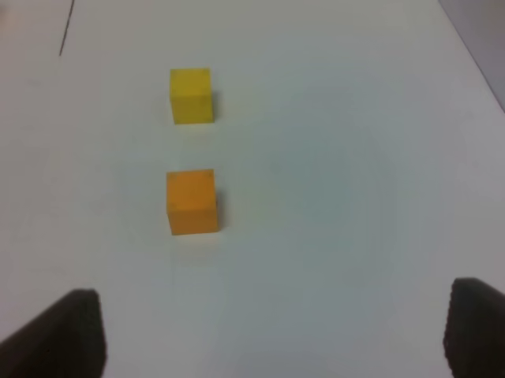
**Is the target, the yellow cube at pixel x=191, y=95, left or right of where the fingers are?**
left

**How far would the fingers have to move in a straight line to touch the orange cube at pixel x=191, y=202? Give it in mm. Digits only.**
269

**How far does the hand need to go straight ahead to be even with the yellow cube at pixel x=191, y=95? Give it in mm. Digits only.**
363

